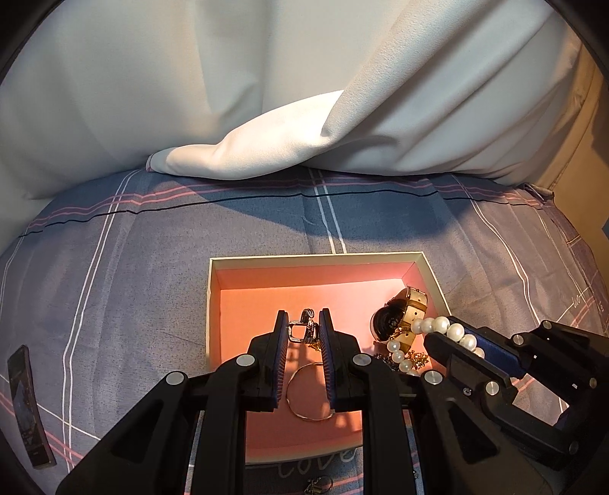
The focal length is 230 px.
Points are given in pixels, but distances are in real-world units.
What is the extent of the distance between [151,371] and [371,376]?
187 mm

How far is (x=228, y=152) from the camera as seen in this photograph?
218 millimetres

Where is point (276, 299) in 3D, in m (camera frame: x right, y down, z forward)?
(-0.026, 0.039, 0.217)

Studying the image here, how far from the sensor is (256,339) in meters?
0.098

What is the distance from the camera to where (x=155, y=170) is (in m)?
0.300

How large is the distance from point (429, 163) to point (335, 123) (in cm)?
17.6

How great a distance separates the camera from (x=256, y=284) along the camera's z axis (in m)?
0.214

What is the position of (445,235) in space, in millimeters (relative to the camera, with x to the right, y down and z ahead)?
(202, -32, 293)

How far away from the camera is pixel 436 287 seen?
0.646 feet

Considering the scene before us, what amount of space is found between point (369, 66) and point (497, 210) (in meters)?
0.440

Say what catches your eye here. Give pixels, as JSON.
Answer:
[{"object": "thin gold hoop", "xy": [308, 392]}]

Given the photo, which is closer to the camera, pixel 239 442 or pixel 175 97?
pixel 239 442

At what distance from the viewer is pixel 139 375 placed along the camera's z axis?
5.91 inches

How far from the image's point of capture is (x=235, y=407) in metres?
0.057

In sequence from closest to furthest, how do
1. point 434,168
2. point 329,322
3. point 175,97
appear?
point 329,322 → point 175,97 → point 434,168

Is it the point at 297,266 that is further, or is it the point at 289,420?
the point at 297,266

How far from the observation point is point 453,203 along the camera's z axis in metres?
0.347

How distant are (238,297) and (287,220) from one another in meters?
0.110
